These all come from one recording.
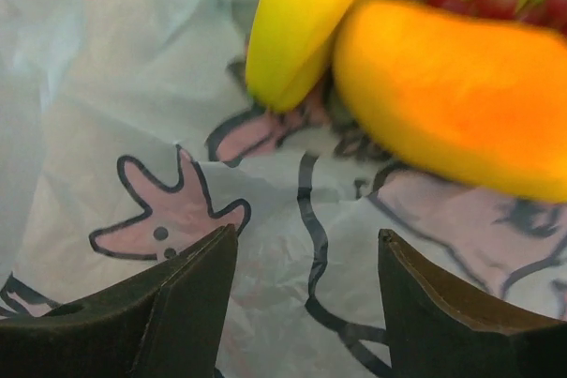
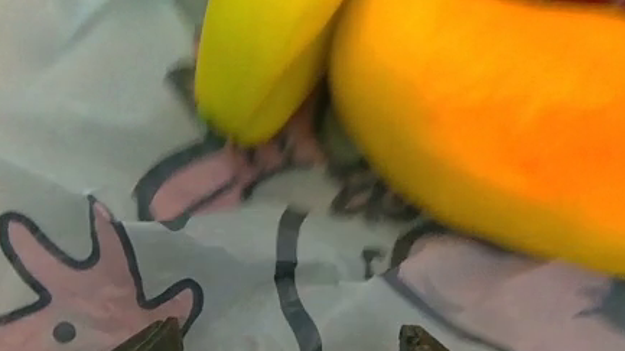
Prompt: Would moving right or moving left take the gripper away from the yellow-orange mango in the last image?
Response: Left

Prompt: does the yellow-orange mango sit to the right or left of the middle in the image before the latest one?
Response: Right

